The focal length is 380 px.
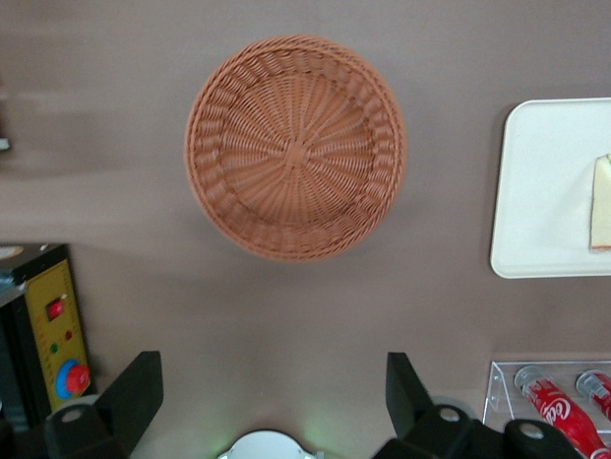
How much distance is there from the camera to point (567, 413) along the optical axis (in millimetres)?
554

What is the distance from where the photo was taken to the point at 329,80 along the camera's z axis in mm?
517

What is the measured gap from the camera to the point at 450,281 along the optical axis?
611 mm

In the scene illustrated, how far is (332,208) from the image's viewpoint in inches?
22.29

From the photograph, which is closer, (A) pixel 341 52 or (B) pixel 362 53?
(A) pixel 341 52

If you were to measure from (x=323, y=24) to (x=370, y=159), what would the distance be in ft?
0.624

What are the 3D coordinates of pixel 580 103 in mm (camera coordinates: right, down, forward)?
(386, -176, 534)

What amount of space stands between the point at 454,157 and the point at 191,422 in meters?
0.641

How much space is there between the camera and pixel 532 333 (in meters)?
0.635

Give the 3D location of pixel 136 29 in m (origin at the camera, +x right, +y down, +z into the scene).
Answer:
(-0.229, -0.271, 0.517)

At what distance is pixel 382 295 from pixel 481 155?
0.853ft

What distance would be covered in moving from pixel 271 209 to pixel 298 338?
0.752ft

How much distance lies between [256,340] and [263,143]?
0.326 m

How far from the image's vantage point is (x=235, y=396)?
675 mm

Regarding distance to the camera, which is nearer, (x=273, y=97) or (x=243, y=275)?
(x=273, y=97)

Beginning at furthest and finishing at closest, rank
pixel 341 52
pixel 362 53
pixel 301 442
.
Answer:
pixel 301 442 > pixel 362 53 > pixel 341 52

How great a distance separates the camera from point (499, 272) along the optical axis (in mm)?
598

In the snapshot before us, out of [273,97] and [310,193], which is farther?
[310,193]

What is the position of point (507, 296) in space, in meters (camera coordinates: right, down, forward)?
(0.329, 0.110, 0.618)

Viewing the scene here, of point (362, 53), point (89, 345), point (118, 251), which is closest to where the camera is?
point (362, 53)

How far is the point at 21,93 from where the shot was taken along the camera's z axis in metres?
0.541

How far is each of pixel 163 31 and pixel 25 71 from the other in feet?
0.674

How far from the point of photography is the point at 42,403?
1.776ft
